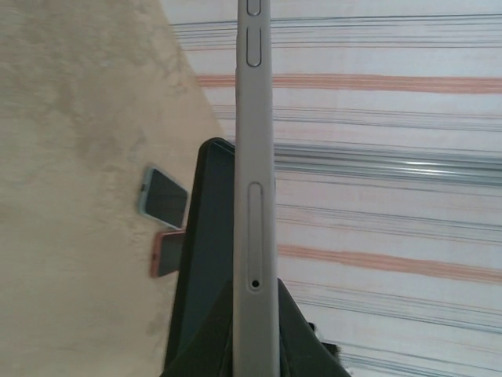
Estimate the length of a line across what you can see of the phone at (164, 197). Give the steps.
Actual size ≈ 7.3 cm
Edge pixels: (158, 219), (170, 177)
Size in the image = √((170 − 158)² + (219 − 177)²) = 44 px
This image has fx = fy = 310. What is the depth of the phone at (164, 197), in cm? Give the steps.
Depth = focal length × actual size ÷ size in the image = 310 × 7.3 ÷ 44 = 51.4 cm
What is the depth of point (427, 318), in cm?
68.6
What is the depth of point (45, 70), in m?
0.271
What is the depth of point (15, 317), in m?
0.263
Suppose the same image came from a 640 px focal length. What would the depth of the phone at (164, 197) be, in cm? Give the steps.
Depth = focal length × actual size ÷ size in the image = 640 × 7.3 ÷ 44 = 106.2 cm
